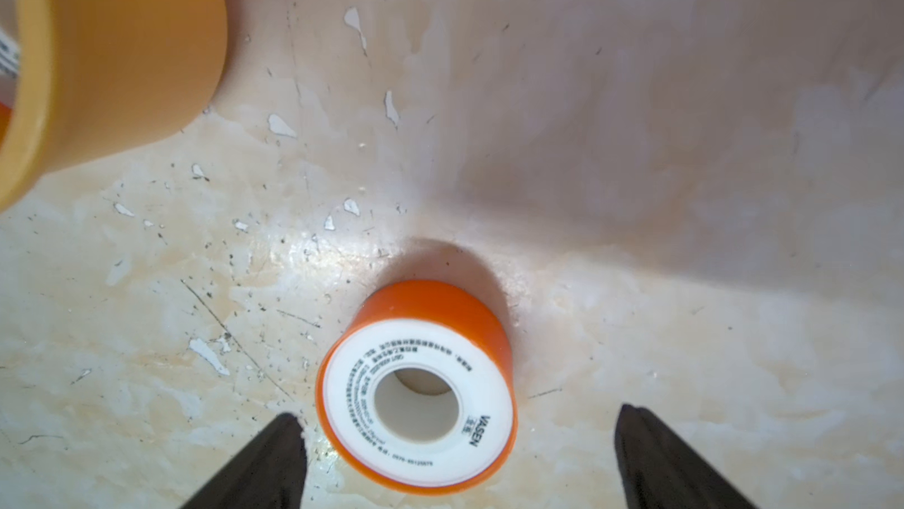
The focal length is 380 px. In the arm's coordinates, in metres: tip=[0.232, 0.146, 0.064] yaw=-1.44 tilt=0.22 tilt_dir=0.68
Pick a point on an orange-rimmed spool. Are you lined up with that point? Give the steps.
Orange-rimmed spool: at (420, 353)
Where the gripper would land: (477, 353)
Error right in the picture ~ -0.020 m
Error up in the picture ~ -0.002 m
Picture right, in the arm's axes = (cos(yaw), sin(yaw)) = (cos(-1.44), sin(-1.44)) = (0.130, -0.991)
Picture up, in the arm's axes = (-sin(yaw), cos(yaw)) = (0.991, 0.130)
Move = error right * picture right + error up * picture up = -0.020 * (0.130, -0.991) + (-0.002) * (0.991, 0.130) = (-0.005, 0.020) m
Target = tip + move = (0.232, 0.146) + (-0.005, 0.020) = (0.227, 0.166) m
Distance to move = sqrt((-0.005)**2 + 0.020**2) = 0.021 m
Lined up (within 0.02 m)? 0.021 >= 0.02, so no
